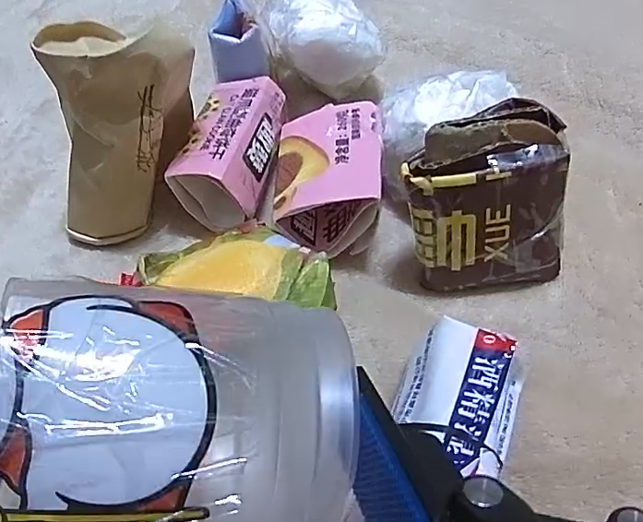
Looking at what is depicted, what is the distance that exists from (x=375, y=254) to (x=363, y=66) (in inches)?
3.44

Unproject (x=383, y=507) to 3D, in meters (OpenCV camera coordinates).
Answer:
(0.012, 0.041, 0.088)

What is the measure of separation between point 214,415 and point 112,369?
0.064 feet

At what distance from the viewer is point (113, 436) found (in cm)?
8.8

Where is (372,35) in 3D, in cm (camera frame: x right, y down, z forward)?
(2.6, -9.7, 23.6)

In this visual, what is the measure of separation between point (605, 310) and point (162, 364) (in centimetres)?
16.3

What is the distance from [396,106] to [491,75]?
40 mm

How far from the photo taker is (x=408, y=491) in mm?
82

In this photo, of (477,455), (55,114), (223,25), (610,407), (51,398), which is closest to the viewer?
(51,398)

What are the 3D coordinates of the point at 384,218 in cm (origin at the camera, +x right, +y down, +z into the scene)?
(2.5, -1.6, 21.9)

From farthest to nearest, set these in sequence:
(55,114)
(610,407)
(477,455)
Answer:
1. (55,114)
2. (610,407)
3. (477,455)

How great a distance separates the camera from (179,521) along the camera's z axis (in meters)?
0.091

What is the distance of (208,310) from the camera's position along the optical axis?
10.8 cm

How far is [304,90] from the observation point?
0.837 feet

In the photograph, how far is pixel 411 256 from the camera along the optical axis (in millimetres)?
208

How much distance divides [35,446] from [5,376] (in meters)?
0.013

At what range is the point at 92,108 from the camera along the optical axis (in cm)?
17.0

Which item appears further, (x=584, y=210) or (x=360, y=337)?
(x=584, y=210)

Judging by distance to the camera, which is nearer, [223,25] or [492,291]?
[492,291]

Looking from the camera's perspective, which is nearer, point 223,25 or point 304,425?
point 304,425

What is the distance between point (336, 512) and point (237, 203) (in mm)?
124

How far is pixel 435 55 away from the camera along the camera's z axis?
0.274 metres

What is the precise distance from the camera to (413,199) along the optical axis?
17.6 centimetres
